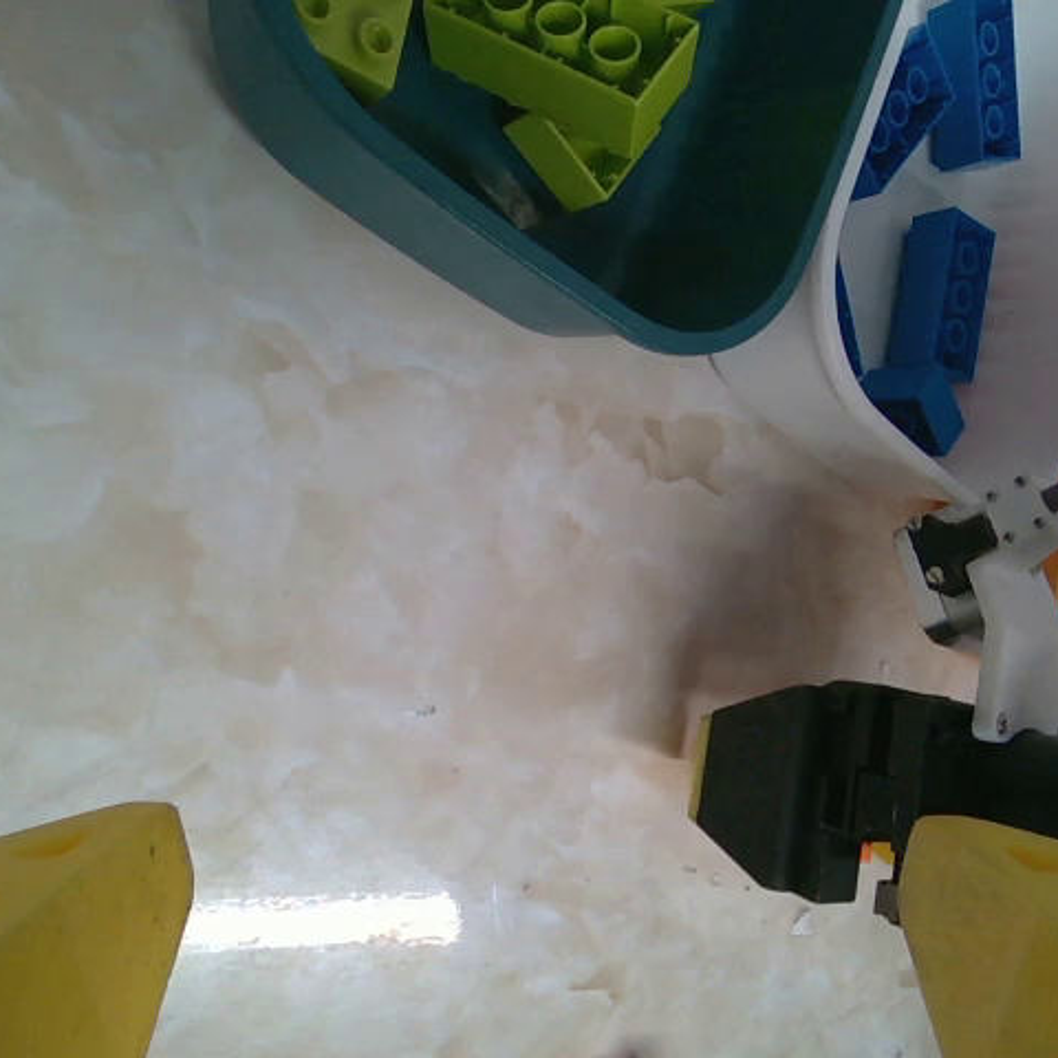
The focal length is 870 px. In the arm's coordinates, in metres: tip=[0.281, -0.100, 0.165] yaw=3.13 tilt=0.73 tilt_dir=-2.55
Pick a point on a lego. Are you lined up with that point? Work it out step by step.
Lego: at (944, 274)
Going straight down, the gripper lands at: (185, 637)
Offset right in the picture ≈ 0.279 m
Offset up in the picture ≈ 0.122 m
Picture right, in the arm's axes = (cos(yaw), sin(yaw)) = (cos(3.13), sin(3.13)) = (-1.000, 0.012)
Picture up, in the arm's axes = (-sin(yaw), cos(yaw)) = (-0.012, -1.000)
Move = offset right × picture right + offset up × picture up = 0.279 × (-1.000, 0.012) + 0.122 × (-0.012, -1.000) = (-0.280, -0.119) m
New position = tip + move = (0.281, -0.100) + (-0.280, -0.119) = (0.001, -0.219) m
Distance to move = √((-0.280)² + (-0.119)²) = 0.304 m
Lined up (within 0.02 m)? 0.304 ≥ 0.02, so no
